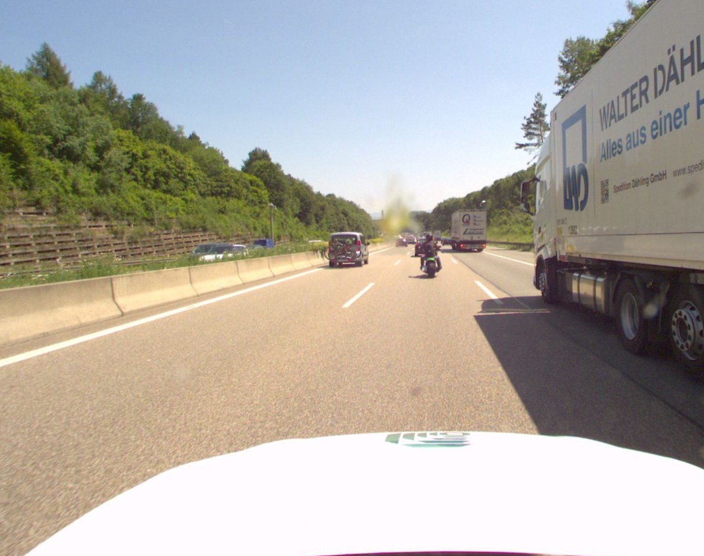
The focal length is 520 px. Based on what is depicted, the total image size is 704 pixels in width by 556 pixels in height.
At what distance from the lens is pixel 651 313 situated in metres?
5.91

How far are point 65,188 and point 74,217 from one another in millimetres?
2402

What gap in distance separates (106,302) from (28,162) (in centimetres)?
3862

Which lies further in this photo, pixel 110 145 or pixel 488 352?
pixel 110 145

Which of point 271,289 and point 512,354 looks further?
point 271,289

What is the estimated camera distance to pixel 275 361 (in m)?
6.69

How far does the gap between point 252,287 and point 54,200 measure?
36.2m

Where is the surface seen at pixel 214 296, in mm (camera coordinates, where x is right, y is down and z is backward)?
(-3478, 428, -14409)

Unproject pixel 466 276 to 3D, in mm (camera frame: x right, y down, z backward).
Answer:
(4308, -89, -19034)

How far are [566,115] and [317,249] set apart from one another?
23.0 m

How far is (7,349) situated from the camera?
824 centimetres

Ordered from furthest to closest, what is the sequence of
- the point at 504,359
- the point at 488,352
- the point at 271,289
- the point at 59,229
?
1. the point at 59,229
2. the point at 271,289
3. the point at 488,352
4. the point at 504,359

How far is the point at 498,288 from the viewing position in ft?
46.9

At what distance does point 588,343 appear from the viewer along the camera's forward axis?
684 centimetres

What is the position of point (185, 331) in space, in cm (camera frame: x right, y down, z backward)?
(-267, 83, -924)

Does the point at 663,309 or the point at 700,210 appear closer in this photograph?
the point at 700,210

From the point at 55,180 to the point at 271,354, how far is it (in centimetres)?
4702

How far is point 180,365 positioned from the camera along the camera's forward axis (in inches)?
264

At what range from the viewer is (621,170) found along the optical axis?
6222mm

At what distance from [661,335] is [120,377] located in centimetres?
600

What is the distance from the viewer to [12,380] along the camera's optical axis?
6292 mm

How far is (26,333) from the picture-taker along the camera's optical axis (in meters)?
8.94

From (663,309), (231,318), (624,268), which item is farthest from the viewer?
(231,318)
